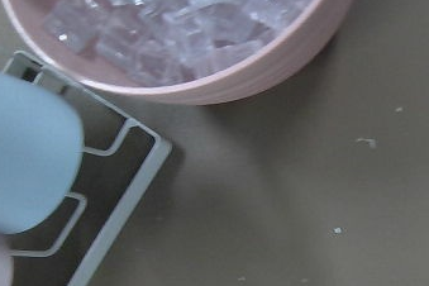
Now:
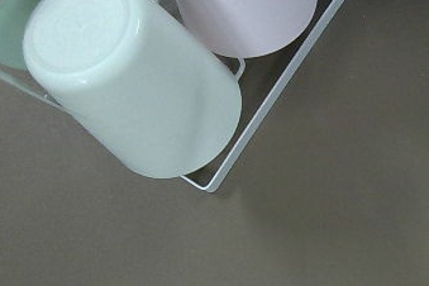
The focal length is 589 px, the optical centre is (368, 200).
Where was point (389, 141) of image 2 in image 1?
out of view
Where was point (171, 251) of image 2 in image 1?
out of view
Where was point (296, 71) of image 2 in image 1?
out of view
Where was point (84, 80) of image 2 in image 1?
out of view
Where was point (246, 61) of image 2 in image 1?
out of view
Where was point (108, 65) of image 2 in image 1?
out of view
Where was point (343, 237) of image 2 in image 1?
out of view
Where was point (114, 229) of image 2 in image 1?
out of view
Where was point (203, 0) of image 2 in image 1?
out of view
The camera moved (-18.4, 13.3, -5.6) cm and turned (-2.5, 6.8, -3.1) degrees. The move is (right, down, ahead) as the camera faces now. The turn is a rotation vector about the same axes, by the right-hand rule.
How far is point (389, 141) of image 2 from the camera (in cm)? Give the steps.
In image 1: out of view, so can't triangulate
Depth: about 39.2 cm
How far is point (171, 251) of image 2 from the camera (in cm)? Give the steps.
In image 1: out of view, so can't triangulate
Depth: about 39.4 cm
